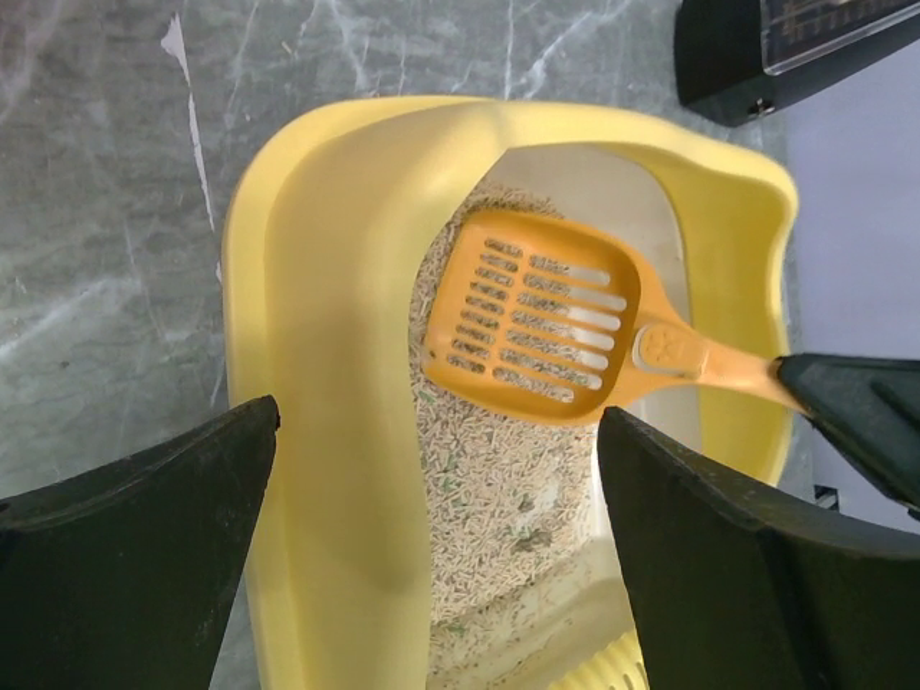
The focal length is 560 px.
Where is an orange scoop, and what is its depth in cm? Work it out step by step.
Position in the image: (554, 324)
Edges: (438, 295), (772, 372)
Size in the image = sqrt((772 - 438)^2 + (372 - 295)^2) = 343 px
Actual size: about 16.8 cm
Depth = focal length * actual size / size in the image = 560 * 16.8 / 343 = 27.4 cm
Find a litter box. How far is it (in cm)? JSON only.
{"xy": [342, 201], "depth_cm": 16.9}
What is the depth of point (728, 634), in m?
0.077
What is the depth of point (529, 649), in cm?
37.2
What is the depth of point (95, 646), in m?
0.077
